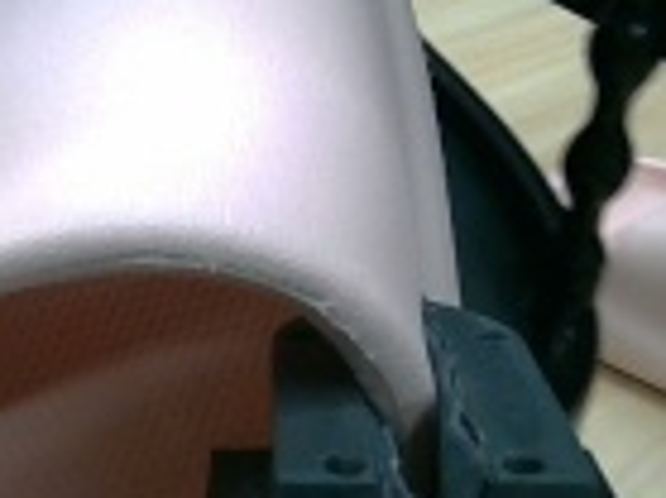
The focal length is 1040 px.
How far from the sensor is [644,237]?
15.28 inches

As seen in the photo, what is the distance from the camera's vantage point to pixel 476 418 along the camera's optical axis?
0.08 m

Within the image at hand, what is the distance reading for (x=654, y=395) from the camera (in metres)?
0.39

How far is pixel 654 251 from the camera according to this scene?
0.38 meters

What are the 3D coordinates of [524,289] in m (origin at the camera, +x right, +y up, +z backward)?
(0.049, -0.011, -0.271)

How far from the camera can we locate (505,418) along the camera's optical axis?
0.266ft

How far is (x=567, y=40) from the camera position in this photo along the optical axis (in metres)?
0.61

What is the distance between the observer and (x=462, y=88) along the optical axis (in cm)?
29.4

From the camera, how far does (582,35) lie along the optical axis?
61.7 centimetres

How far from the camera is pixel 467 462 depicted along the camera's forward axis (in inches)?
3.03

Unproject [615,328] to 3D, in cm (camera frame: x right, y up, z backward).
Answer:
(10.5, -3.0, -39.5)
